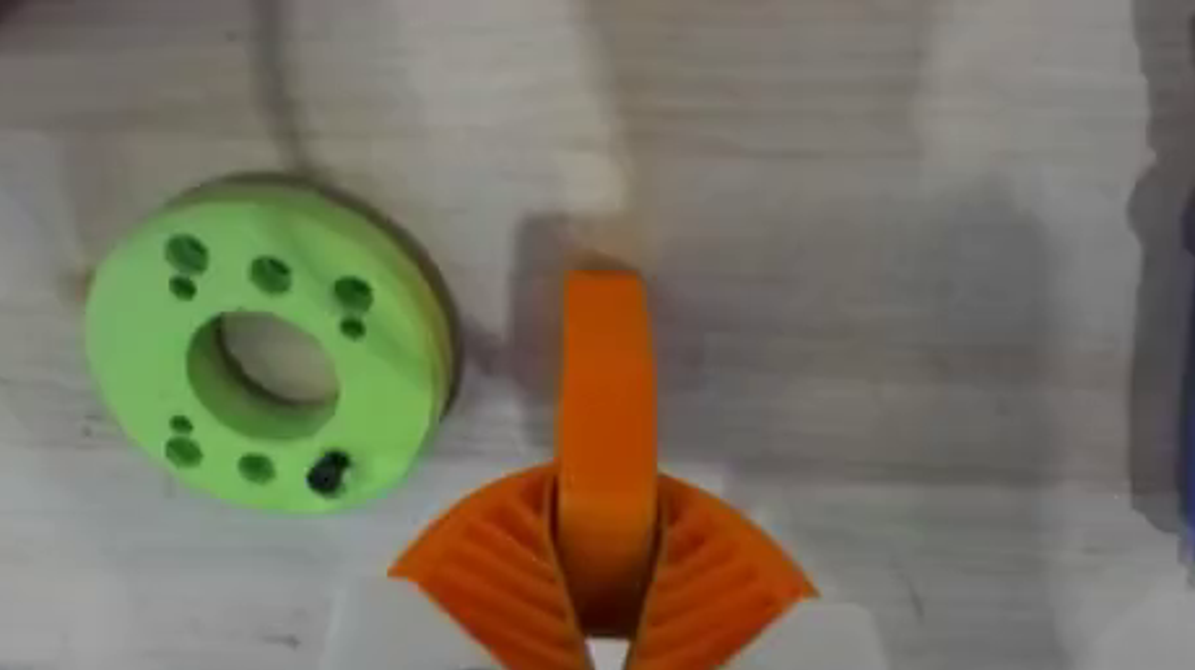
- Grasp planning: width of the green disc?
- 3.3 inches
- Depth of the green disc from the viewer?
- 8.5 inches
